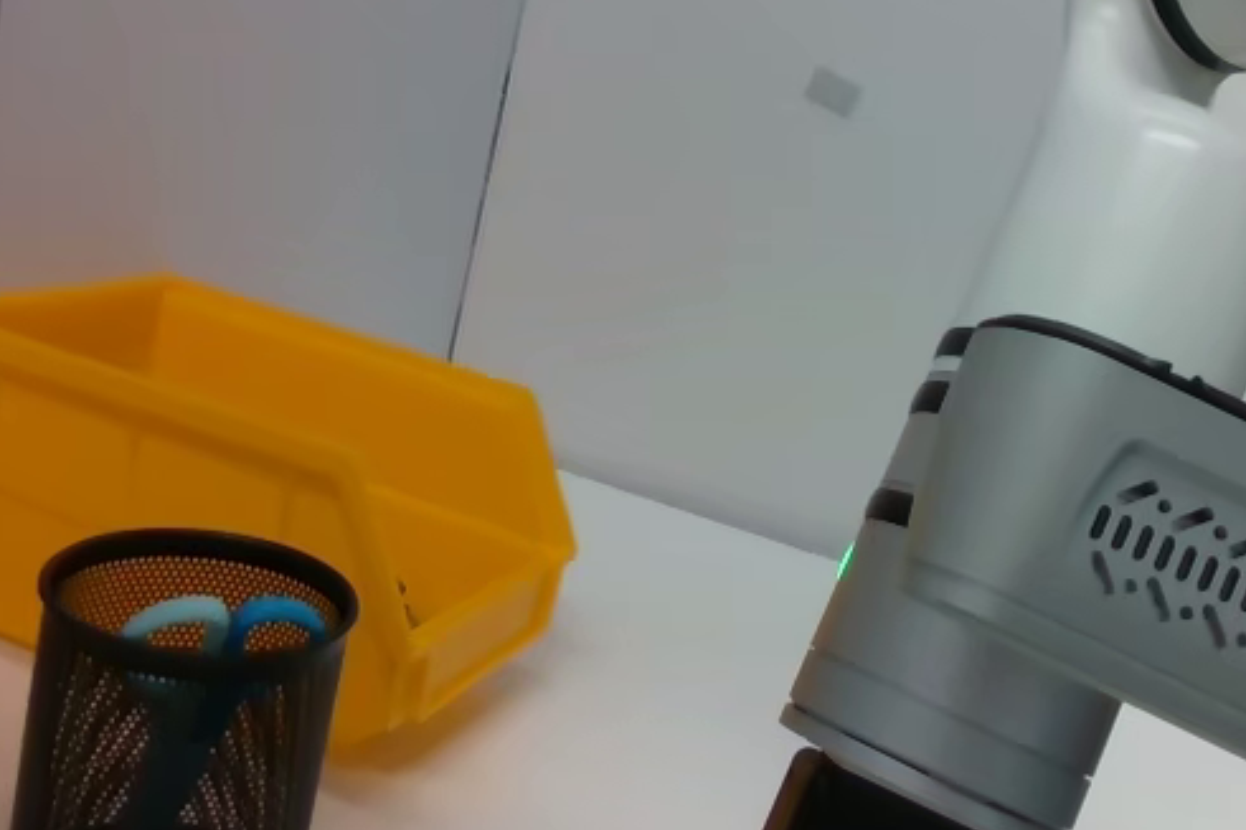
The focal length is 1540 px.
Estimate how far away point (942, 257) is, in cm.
87.4
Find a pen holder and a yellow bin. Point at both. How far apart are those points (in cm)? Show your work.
Pen holder: at (168, 750), depth ~ 39.7 cm
Yellow bin: at (140, 402), depth ~ 53.4 cm
Gap in the image plane ~ 10.2 cm
Depth gap = 53.4 - 39.7 = 13.7 cm
Straight-line distance = sqrt(gap in the image plane**2 + depth gap**2) = sqrt(10.2**2 + 13.7**2) = 17.1 cm
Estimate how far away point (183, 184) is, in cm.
67.8
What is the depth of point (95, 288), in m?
0.635
